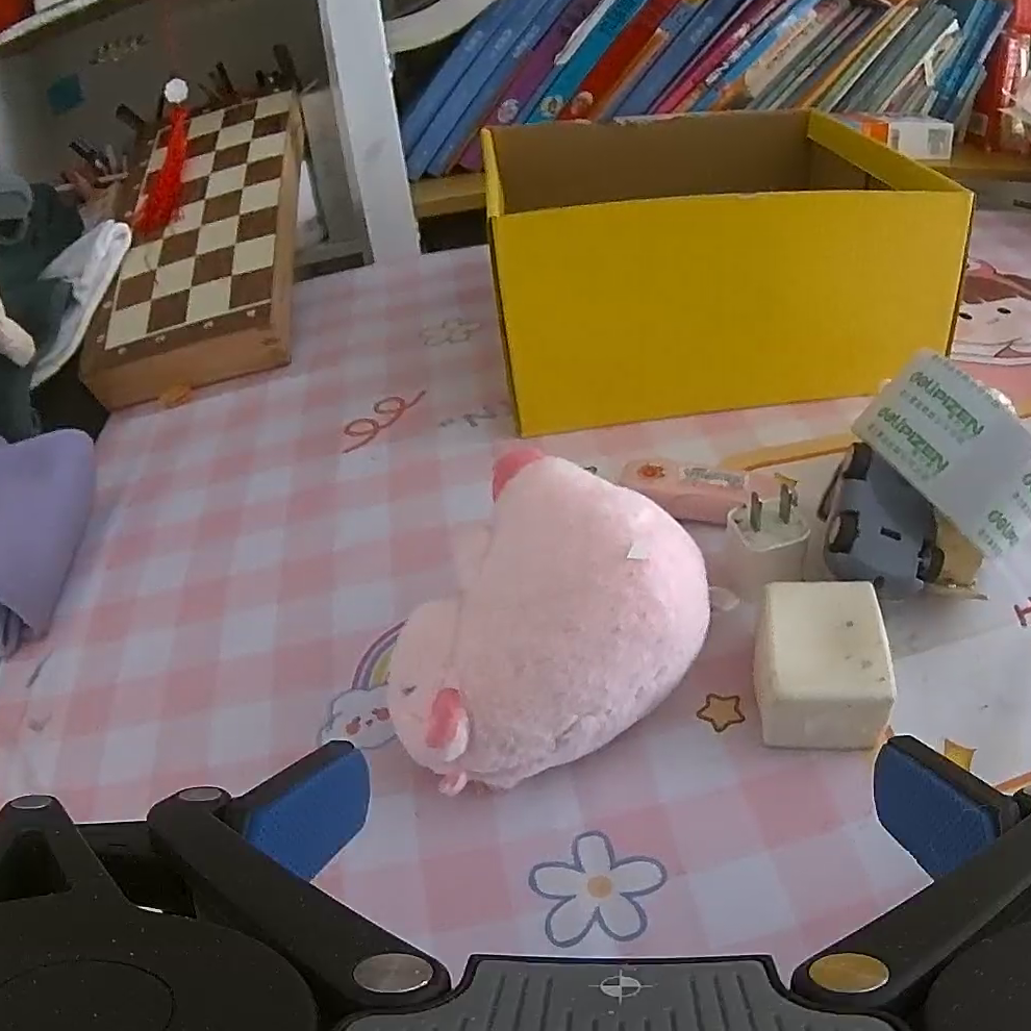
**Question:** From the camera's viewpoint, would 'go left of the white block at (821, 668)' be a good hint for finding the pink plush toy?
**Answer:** yes

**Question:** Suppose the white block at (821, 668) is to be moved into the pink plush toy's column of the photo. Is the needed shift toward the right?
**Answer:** no

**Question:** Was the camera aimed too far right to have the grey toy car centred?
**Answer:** no

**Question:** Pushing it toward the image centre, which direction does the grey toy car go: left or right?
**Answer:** left

